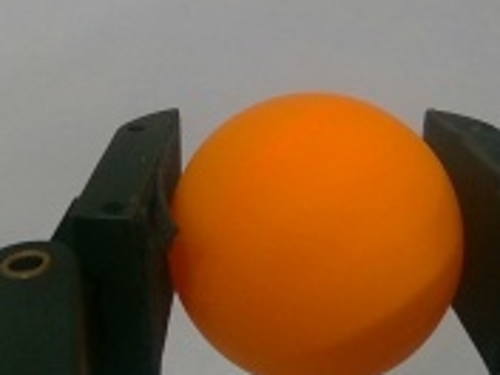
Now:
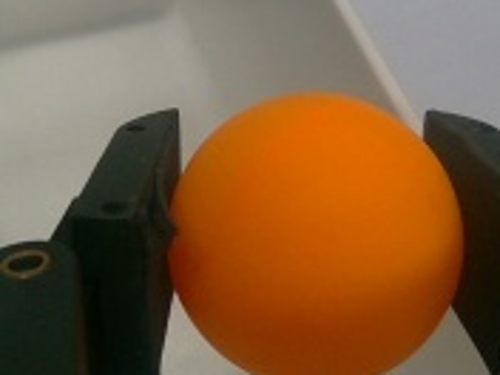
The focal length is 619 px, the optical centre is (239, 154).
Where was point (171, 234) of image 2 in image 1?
on the gripper
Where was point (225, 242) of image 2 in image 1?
moved
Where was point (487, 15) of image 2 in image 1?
[99, 77]
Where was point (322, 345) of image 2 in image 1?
moved
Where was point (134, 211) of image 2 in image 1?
on the gripper
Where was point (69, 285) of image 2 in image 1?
on the gripper
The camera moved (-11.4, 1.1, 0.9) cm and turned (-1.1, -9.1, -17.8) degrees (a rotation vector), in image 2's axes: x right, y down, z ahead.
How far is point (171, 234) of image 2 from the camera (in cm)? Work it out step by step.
In image 1: it moves with the camera, so can't triangulate
Depth: about 8.9 cm
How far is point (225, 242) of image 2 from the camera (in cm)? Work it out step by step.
In image 1: it moved, so can't triangulate
Depth: about 8.5 cm
